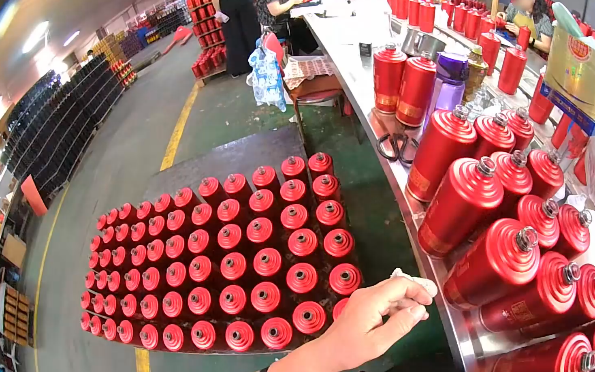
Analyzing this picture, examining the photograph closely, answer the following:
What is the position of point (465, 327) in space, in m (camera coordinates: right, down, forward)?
(0.262, 0.221, 0.281)

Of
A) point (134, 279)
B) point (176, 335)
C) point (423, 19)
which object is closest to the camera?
point (176, 335)

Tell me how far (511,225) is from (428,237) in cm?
15.3

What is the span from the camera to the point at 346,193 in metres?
1.29

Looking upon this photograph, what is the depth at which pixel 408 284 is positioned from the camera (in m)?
0.21

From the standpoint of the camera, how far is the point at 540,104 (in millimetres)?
487

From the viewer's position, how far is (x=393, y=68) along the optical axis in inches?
20.89

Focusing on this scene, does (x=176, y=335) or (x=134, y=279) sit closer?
(x=176, y=335)

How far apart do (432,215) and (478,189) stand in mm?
88

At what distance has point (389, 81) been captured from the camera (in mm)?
564

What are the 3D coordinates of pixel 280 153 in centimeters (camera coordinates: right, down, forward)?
(-9.9, -18.9, 142.9)

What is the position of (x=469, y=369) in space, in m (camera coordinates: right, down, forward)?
(0.257, 0.279, 0.235)

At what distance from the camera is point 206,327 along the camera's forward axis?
544 mm

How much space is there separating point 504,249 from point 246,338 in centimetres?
57.6

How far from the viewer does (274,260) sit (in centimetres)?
63.5

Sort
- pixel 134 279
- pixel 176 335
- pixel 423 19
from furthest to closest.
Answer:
pixel 423 19 > pixel 134 279 > pixel 176 335

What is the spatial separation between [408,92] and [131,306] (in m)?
1.00

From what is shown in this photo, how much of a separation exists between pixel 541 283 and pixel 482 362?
0.19 m

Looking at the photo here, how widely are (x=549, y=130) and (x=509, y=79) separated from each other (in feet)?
0.73

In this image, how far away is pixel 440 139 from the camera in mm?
344

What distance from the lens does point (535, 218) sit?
0.20 metres
